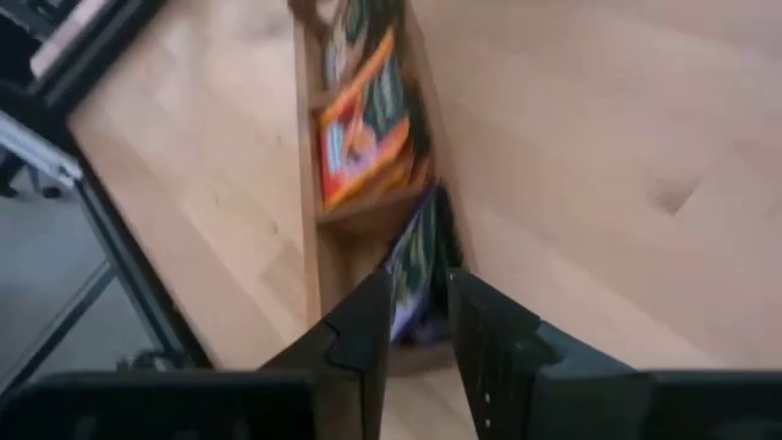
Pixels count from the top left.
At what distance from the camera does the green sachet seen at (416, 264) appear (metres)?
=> approximately 0.164 m
